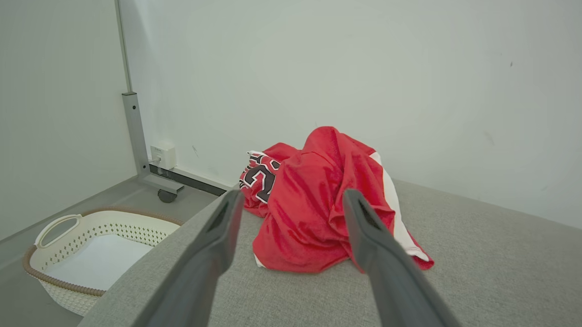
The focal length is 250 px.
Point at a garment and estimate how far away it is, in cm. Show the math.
Pixel: (294, 181)
Edge pixels: (333, 127), (337, 262)
Size in the image = √((337 - 333)² + (262 - 127)²) = 135 px
Actual size ≈ 15.8 cm
Depth = focal length · actual size / size in the image = 250 · 15.8 / 135 = 29.3 cm
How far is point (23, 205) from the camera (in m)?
0.618
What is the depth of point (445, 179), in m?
0.644
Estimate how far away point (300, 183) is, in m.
0.268
